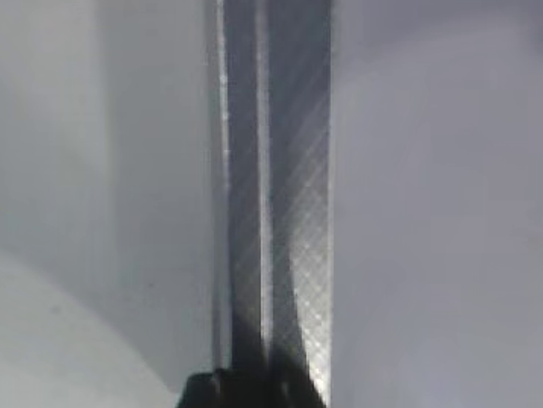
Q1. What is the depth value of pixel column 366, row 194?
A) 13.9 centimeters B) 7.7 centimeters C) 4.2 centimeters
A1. A

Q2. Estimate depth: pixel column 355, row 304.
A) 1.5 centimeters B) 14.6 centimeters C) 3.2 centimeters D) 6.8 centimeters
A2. B

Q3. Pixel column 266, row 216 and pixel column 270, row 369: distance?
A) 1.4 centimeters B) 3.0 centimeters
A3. B

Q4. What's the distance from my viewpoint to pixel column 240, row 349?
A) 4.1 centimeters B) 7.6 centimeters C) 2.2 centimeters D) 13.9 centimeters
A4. D

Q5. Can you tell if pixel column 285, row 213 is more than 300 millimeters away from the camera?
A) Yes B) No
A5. B

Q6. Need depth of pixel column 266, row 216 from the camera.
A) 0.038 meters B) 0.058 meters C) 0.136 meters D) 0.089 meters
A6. C

